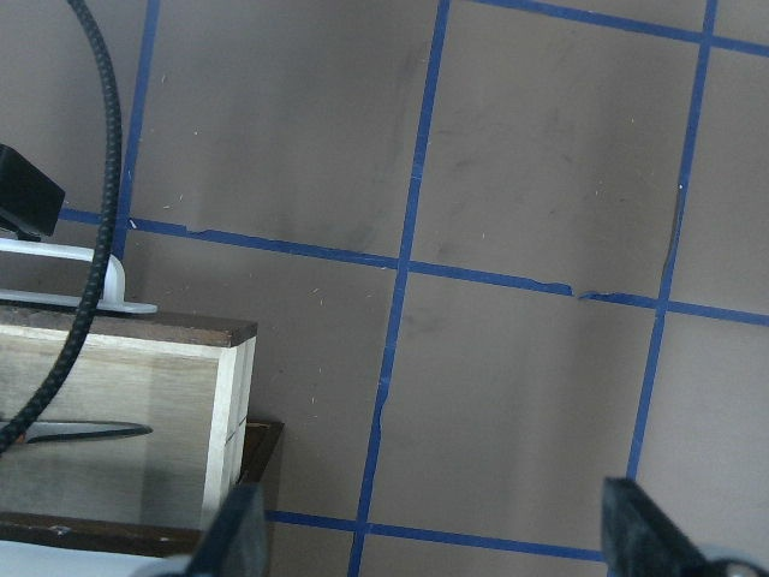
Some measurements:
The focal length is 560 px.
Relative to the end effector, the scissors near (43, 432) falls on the left.
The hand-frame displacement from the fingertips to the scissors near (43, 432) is 9.3 inches to the left, 2.2 inches down and 7.7 inches forward.
